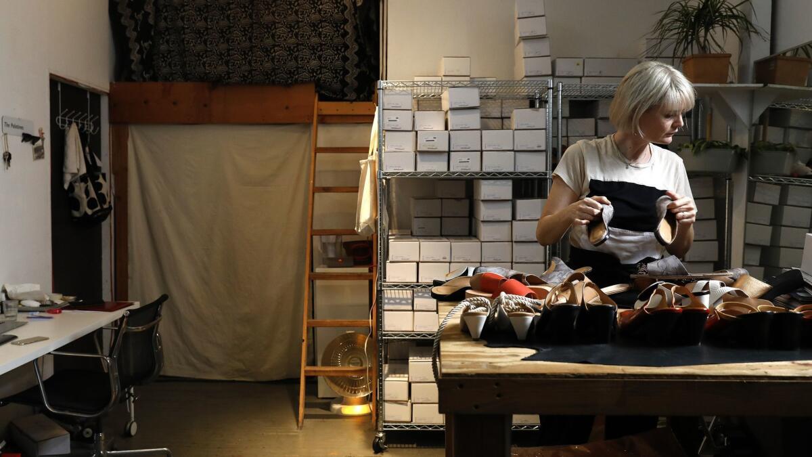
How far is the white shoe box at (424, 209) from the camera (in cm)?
389.5
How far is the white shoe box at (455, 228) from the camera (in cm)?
393.0
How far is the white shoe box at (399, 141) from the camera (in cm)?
362.3
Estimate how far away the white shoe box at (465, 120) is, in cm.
360.2
